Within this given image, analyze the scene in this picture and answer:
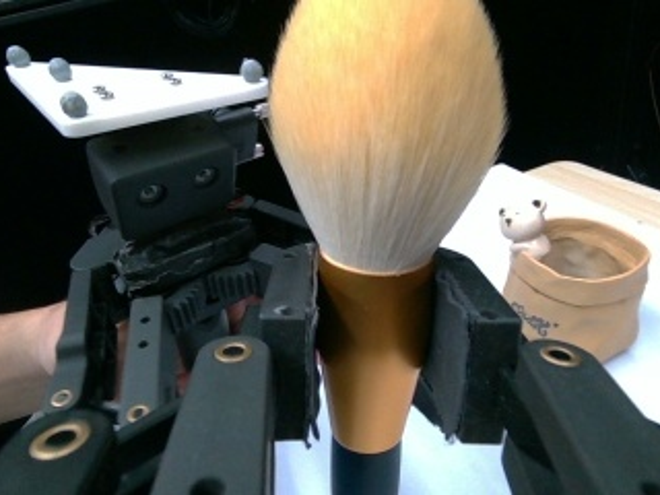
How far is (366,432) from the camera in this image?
0.10 metres

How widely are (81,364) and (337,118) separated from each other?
0.11 metres

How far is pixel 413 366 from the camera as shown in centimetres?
9.2

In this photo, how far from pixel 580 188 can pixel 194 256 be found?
509 mm

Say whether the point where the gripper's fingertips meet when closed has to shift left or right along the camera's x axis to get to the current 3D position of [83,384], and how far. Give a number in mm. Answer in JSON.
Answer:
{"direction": "left", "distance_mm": 74}

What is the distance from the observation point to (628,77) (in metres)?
1.19

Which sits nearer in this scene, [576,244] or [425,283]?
[425,283]

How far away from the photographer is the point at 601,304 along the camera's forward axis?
260 millimetres

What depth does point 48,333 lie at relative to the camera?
0.24m

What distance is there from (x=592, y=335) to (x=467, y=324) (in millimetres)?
248

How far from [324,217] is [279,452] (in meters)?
0.25

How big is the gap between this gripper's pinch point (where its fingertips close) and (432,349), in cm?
3.0

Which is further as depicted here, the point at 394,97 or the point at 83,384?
the point at 83,384

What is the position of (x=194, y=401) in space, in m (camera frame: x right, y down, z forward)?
(-0.016, 0.018, 0.053)

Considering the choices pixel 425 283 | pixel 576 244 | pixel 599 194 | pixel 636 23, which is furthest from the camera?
pixel 636 23

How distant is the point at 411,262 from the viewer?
0.253ft

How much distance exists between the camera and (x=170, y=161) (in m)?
0.16

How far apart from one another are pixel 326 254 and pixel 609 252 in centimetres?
28.1

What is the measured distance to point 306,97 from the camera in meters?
0.06

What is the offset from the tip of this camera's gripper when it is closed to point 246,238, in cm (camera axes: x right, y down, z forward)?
(-4.0, -1.0, 6.3)

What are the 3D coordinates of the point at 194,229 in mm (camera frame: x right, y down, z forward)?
(-52, -7, 173)

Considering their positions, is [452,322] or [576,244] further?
[576,244]

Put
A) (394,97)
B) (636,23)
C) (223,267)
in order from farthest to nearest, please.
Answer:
(636,23) → (223,267) → (394,97)

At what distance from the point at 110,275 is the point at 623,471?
15.8 centimetres

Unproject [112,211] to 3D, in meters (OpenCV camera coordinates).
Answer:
(-0.077, -0.013, 0.157)

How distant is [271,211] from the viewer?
0.604 ft

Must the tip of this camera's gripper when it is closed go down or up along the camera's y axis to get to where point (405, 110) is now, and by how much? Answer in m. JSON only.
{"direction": "up", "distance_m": 0.024}
